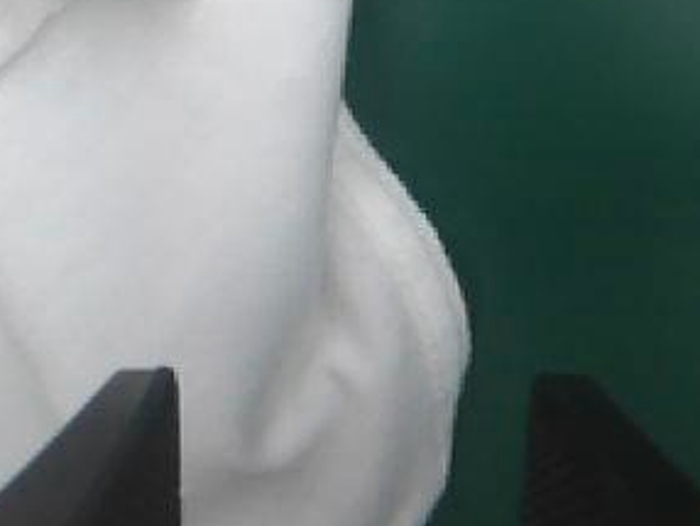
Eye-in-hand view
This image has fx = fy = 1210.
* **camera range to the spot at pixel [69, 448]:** 102mm
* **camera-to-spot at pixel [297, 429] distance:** 167mm
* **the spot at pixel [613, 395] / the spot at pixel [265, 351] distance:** 53mm
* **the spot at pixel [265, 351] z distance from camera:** 162mm
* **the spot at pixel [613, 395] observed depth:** 180mm
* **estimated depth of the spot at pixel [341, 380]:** 167mm
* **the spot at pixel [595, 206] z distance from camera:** 172mm
